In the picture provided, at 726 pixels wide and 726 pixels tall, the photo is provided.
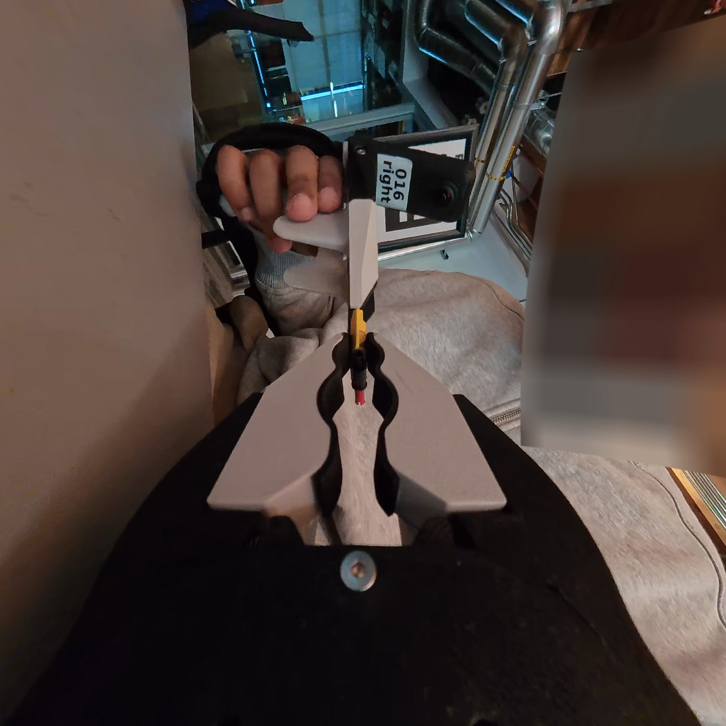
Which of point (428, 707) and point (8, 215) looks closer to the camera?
point (428, 707)

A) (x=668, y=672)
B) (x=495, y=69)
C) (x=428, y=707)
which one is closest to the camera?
(x=428, y=707)

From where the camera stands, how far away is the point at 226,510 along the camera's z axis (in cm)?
6.3

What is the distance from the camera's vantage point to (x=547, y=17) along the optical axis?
1793 mm

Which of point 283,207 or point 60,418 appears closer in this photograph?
point 60,418

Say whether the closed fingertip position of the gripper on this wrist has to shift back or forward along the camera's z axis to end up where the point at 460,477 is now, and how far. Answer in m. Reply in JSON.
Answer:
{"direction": "back", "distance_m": 0.083}

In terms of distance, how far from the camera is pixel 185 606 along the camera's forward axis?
0.046 m

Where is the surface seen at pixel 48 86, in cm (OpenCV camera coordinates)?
(-10.1, -8.9, 9.8)

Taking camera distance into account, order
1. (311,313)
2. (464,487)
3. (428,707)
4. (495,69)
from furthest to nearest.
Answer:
(495,69), (311,313), (464,487), (428,707)

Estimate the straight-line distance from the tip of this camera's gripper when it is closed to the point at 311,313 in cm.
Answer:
22.4

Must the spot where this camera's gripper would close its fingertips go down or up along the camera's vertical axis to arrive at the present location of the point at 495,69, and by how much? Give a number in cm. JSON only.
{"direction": "up", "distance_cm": 252.6}

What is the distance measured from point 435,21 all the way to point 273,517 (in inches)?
184.00

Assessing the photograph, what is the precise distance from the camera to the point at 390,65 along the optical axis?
4397 millimetres

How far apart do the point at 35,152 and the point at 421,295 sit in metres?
0.345

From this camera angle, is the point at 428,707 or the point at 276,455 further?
the point at 276,455

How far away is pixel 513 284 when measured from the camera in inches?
116.79

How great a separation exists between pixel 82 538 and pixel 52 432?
0.025m

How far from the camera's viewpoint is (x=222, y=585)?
4.8 cm

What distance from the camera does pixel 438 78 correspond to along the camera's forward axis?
351.8cm

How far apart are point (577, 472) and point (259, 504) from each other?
287 millimetres

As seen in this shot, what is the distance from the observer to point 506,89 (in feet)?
7.419

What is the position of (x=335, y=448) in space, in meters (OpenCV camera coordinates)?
(-0.007, 0.022, 0.077)

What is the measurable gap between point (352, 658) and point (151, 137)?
0.242 metres

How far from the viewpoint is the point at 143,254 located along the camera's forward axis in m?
0.127

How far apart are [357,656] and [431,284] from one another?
39.8 cm

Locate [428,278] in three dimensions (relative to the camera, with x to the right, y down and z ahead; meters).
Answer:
(0.089, -0.115, 0.413)

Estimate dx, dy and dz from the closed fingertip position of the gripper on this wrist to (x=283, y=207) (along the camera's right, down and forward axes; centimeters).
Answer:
(-5.5, -9.3, 5.9)
